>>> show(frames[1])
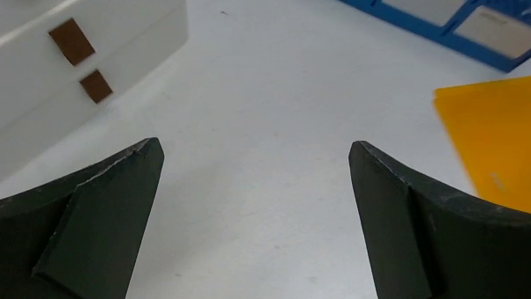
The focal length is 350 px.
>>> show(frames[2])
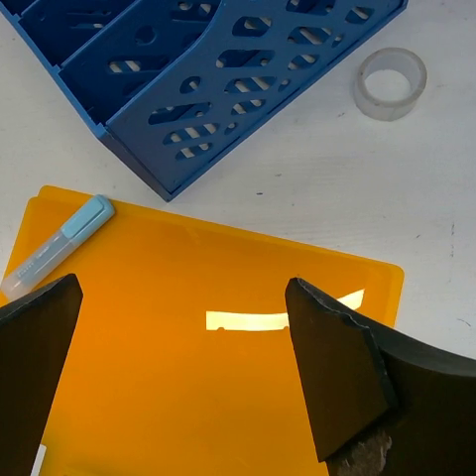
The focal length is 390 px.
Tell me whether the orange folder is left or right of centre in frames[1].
right
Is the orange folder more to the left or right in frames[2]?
left
